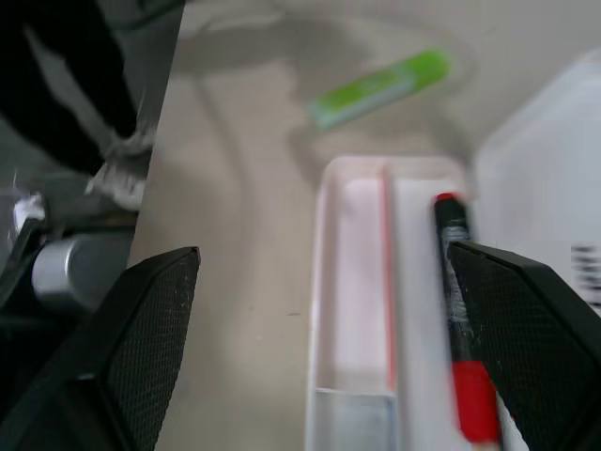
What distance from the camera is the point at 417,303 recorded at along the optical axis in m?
0.201

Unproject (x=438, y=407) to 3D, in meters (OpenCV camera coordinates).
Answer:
(0.068, 0.088, 0.177)

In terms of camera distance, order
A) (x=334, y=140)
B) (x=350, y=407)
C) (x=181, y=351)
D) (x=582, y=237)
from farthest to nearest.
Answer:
(x=334, y=140), (x=350, y=407), (x=582, y=237), (x=181, y=351)

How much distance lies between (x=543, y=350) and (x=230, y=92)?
10.67 inches

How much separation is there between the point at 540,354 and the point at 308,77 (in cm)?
26.0

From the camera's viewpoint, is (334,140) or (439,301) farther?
(334,140)

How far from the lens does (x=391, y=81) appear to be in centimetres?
25.8

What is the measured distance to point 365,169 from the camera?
238 mm

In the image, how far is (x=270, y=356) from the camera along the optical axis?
19.7 cm

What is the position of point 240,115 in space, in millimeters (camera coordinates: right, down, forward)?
(-41, -81, 275)

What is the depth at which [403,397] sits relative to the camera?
0.181 meters

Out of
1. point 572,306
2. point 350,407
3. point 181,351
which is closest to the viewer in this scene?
point 572,306

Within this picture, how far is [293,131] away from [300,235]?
0.267ft

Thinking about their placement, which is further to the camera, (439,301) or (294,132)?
(294,132)

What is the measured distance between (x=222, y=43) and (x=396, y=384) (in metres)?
0.289

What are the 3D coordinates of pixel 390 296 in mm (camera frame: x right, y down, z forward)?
(52, 39, 204)

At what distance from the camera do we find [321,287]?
8.25 inches

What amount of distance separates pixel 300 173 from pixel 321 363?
119mm

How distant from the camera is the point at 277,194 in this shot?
0.789ft

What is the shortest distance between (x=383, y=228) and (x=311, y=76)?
0.138 metres

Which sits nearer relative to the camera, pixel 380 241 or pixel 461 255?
pixel 461 255

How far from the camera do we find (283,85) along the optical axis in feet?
0.931

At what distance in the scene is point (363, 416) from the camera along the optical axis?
0.179 m
